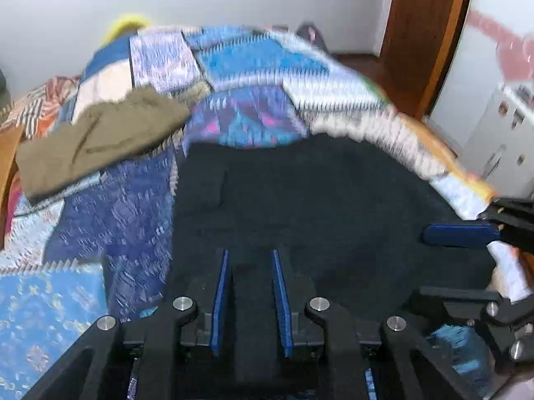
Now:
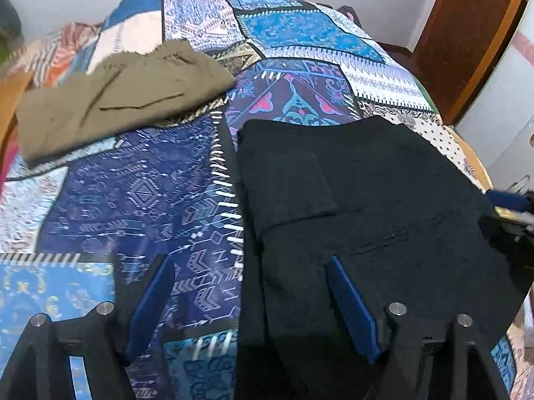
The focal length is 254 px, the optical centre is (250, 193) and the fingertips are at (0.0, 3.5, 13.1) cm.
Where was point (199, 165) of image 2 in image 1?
[165, 185]
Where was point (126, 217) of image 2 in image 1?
[111, 229]
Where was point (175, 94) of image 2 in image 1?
[143, 131]
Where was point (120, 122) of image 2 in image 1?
[102, 159]
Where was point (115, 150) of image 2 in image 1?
[100, 181]
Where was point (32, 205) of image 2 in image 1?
[38, 232]
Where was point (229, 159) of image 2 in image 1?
[181, 176]
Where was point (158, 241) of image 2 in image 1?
[136, 243]
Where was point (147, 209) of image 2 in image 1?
[126, 222]
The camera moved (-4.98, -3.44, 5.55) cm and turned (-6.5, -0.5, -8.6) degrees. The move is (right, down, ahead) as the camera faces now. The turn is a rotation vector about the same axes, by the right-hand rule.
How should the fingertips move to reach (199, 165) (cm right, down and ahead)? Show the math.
In image 1: (165, 185)
Lens distortion: too large to triangulate
Depth ≈ 25.2 cm
Right of the camera = (x - centre x) × depth / focal length = (199 - 250) × 25.2 / 254 = -5.1 cm
Down from the camera = (y - centre y) × depth / focal length = (165 - 193) × 25.2 / 254 = -2.8 cm
Offset = (right, down, depth) - fingertips = (-5.1, -2.8, 25.2) - (0.0, 3.5, 13.1) = (-5.1, -6.3, 12.1) cm
Would closing now pinch that exact spot? no
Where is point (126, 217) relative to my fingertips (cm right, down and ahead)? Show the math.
In image 1: (111, 229)
Lens distortion: significant, but it mostly cancels in the depth
Without the rotation = (111, 229) rotated by (6.5, 0.5, 8.6) degrees = (113, 179)
Shift in y = 179 - 217 = -38 px
Pixels from centre = 179 - 193 = -14 px
Depth = (focal length × move down - pixels from centre × move ahead) / shift = (254 × (-3.44) - (-14) × 5.55) / (-38) = (-873.76 - (-77.7)) / (-38) = -796.06 / (-38) = 20.9 cm
Right of the camera ≈ -11.2 cm
Down from the camera ≈ 2.2 cm
Offset = (right, down, depth) - fingertips = (-11.2, 2.2, 20.9) - (0.0, 3.5, 13.1) = (-11.2, -1.3, 7.8) cm
Would closing now pinch that exact spot? no
